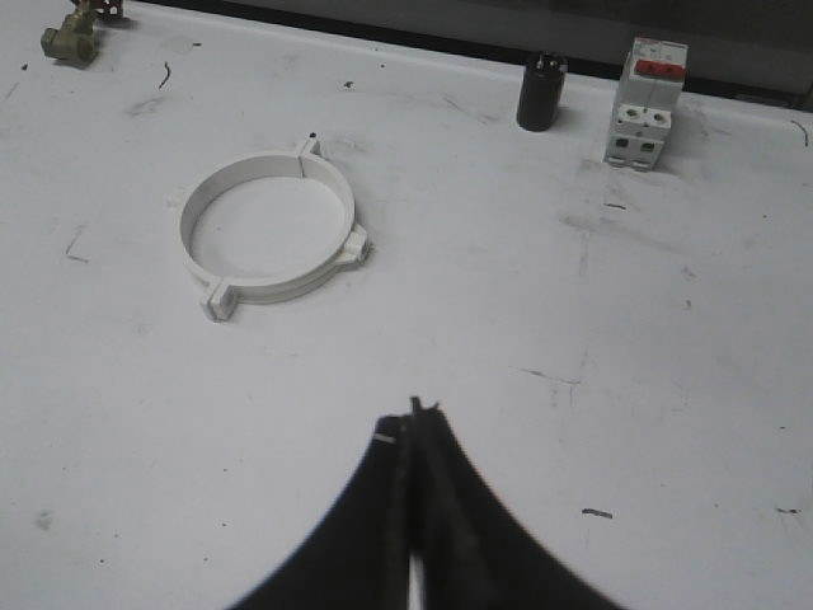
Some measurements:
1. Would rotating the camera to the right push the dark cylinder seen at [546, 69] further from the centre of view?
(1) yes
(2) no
(2) no
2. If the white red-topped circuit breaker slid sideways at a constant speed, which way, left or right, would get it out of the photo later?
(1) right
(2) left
(2) left
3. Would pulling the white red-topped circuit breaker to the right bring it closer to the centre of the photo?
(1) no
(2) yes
(1) no
